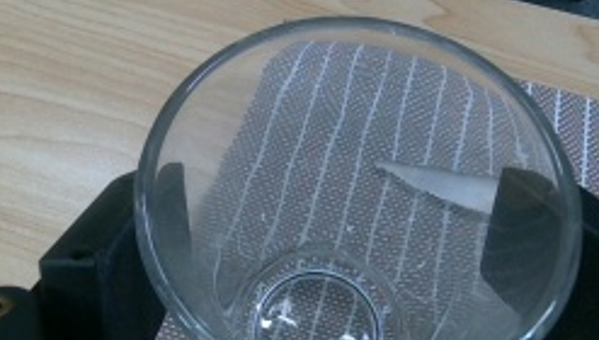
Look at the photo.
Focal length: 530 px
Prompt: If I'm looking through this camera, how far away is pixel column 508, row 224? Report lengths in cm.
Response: 9.1

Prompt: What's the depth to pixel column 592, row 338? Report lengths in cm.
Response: 7.8

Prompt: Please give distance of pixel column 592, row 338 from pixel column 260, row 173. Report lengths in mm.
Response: 68

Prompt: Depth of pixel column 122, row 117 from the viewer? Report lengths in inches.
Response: 8.6

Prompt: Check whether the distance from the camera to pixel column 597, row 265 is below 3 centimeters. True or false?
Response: False.

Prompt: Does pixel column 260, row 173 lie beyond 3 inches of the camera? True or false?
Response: True.

